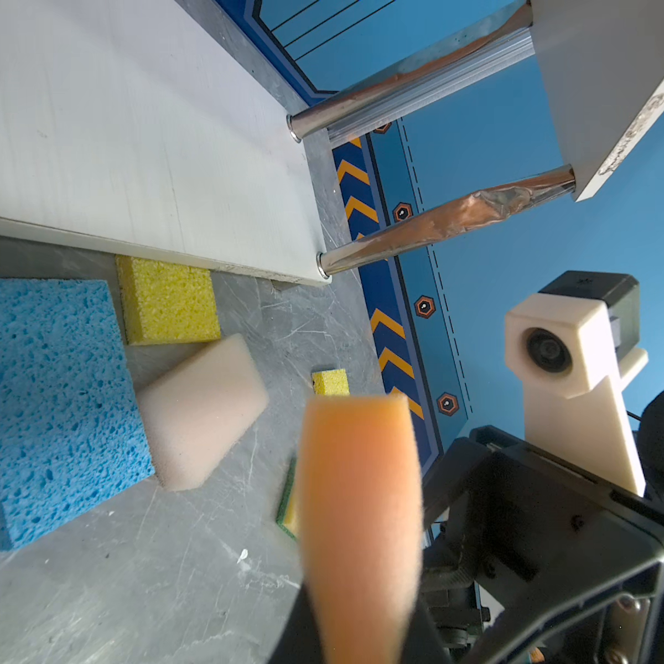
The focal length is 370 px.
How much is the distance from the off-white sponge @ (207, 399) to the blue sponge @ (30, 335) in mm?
115 millimetres
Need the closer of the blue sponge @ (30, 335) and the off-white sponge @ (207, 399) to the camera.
The blue sponge
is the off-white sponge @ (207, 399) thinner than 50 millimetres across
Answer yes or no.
No
